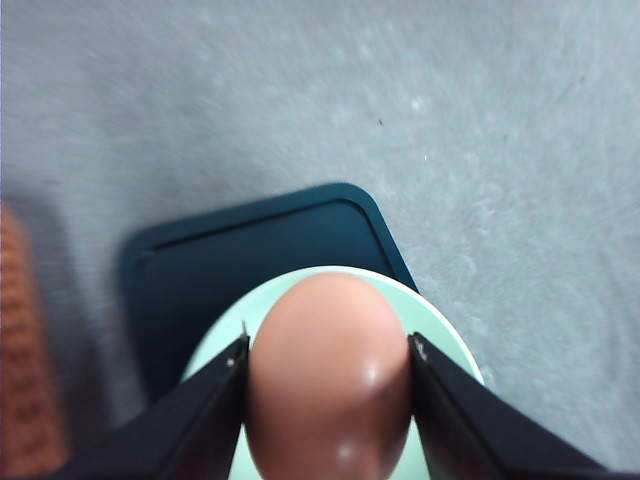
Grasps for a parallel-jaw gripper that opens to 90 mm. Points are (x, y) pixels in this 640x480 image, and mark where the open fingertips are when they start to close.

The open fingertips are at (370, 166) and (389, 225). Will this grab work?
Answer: No

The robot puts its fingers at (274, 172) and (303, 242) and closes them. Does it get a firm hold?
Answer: Yes

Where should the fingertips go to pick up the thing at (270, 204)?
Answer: [[239, 193], [257, 239]]

